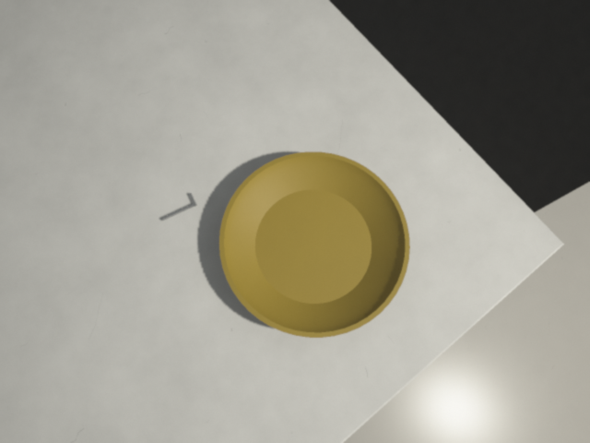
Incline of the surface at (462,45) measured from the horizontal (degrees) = 90
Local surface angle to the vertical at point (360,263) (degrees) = 90
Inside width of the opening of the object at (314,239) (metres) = 0.18
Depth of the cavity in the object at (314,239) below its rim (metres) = 0.02
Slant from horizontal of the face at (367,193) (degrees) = 37
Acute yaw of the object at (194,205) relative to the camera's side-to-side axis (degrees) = 27
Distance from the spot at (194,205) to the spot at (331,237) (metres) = 0.15
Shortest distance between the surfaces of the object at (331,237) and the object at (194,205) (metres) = 0.04
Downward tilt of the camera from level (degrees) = 74
